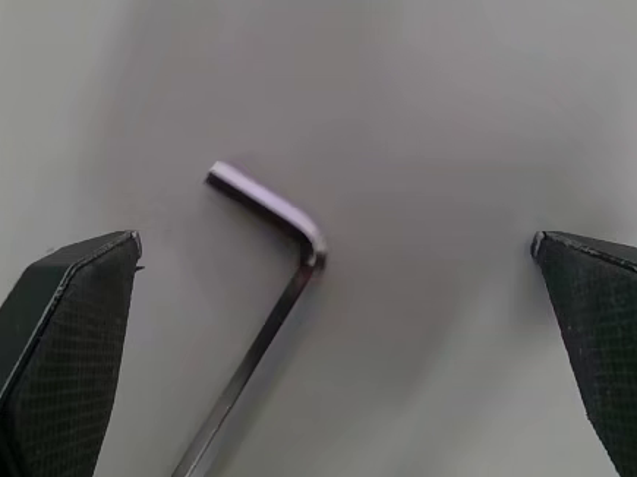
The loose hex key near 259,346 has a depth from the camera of 0.109 meters.
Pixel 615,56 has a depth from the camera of 0.106 meters.
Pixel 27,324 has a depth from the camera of 0.064 meters.
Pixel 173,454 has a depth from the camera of 0.110 meters.
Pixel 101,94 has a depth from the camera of 0.109 meters.
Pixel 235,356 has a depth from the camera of 0.109 meters.
